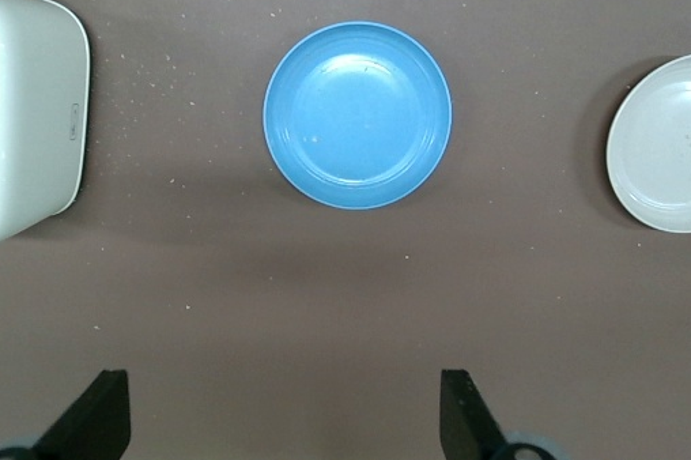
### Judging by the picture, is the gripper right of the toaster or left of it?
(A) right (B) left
(A)

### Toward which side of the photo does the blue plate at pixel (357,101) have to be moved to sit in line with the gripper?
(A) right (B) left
(B)

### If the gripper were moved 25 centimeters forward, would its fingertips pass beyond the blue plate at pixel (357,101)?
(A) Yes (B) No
(B)

